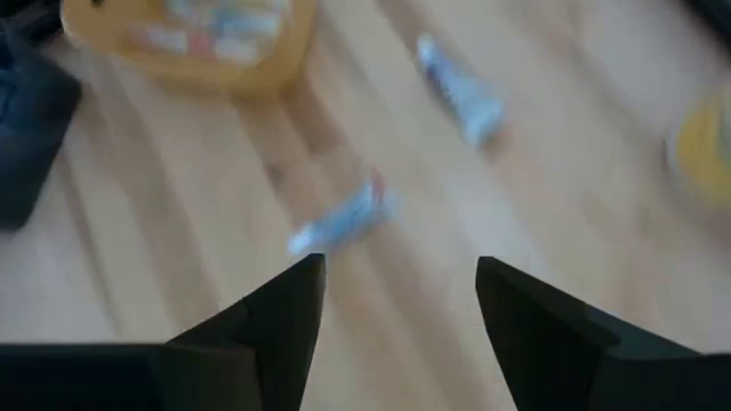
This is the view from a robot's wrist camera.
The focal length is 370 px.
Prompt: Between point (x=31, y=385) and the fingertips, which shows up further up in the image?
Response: the fingertips

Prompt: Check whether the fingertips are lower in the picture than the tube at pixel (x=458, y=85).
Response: yes

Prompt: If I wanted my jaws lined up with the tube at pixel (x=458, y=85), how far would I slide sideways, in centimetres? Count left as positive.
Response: -7.0

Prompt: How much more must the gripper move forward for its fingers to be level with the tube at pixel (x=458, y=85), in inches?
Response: 9.6

